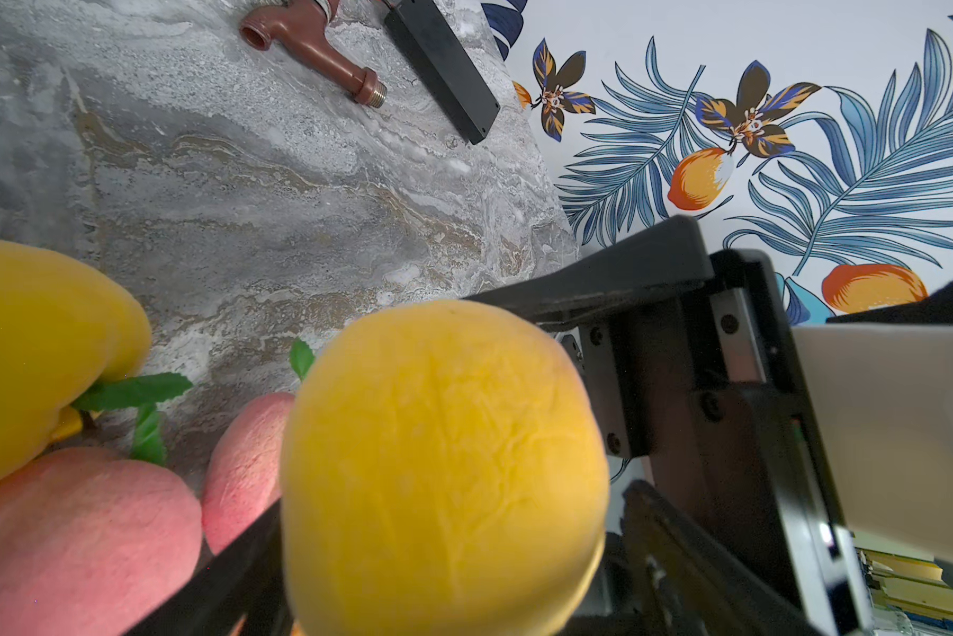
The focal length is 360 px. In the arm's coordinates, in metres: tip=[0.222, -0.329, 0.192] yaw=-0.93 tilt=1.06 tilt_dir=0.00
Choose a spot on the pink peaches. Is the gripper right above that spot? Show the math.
Pink peaches: pixel (83, 540)
Going straight down, the gripper lands at: (254, 458)
Offset right in the image ~ -0.068 m
Offset up in the image ~ -0.017 m
Image right, in the arm's axes = (cos(yaw), sin(yaw)) = (cos(-0.93), sin(-0.93)) = (0.598, -0.802)
Image up, in the arm's axes = (-sin(yaw), cos(yaw)) = (0.802, 0.598)
Move = offset right * image right + offset up * image up = -0.068 * (0.598, -0.802) + (-0.017) * (0.802, 0.598) = (-0.054, 0.044) m
Goal = tip + move = (0.222, -0.329) + (-0.054, 0.044) = (0.168, -0.285) m
Length of the move = sqrt((-0.054)**2 + 0.044**2) = 0.070 m
Lined up (within 0.02 m)? 0.070 >= 0.02, so no
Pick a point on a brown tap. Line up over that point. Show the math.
Brown tap: pixel (313, 52)
Going straight down, the gripper lands at: (254, 458)
Offset right in the image ~ -0.011 m, after correcting for the viewing angle (in raw pixels, the point is right of the landing spot)
Offset up in the image ~ 0.268 m
Image right, in the arm's axes = (cos(yaw), sin(yaw)) = (cos(-0.93), sin(-0.93)) = (0.598, -0.802)
Image up, in the arm's axes = (-sin(yaw), cos(yaw)) = (0.802, 0.598)
Move = offset right * image right + offset up * image up = -0.011 * (0.598, -0.802) + 0.268 * (0.802, 0.598) = (0.208, 0.169) m
Goal = tip + move = (0.222, -0.329) + (0.208, 0.169) = (0.430, -0.160) m
Length of the move = sqrt(0.208**2 + 0.169**2) = 0.268 m
Lined up already (within 0.02 m)? 0.268 >= 0.02, so no
